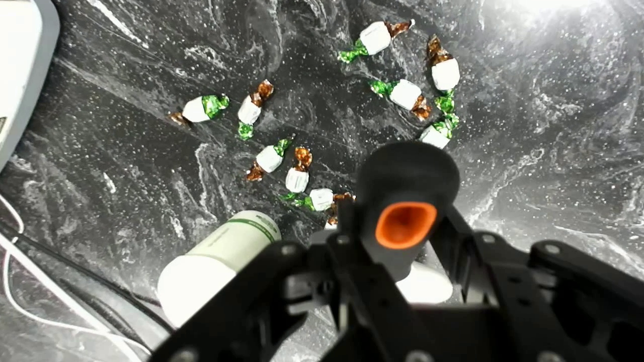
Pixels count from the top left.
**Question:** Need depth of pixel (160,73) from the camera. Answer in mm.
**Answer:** 350 mm.

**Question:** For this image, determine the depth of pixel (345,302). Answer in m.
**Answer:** 0.102 m.

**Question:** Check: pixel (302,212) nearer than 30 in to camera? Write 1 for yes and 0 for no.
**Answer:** 1

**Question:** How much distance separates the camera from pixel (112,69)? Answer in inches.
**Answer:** 14.1 in.

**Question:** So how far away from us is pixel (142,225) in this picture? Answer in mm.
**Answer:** 426 mm.

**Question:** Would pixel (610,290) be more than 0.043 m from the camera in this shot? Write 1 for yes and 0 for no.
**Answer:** 1

